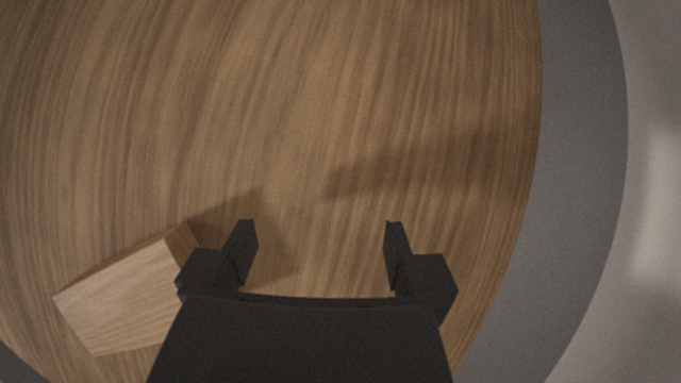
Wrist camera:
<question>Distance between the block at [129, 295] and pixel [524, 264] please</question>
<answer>about 1.812 m</answer>
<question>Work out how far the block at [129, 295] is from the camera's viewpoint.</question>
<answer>about 0.098 m</answer>
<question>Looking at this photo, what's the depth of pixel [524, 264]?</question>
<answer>about 1.266 m</answer>
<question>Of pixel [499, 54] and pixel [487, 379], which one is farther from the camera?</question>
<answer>pixel [487, 379]</answer>
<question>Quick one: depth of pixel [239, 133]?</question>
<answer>about 0.135 m</answer>
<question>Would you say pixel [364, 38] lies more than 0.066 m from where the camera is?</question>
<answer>yes</answer>
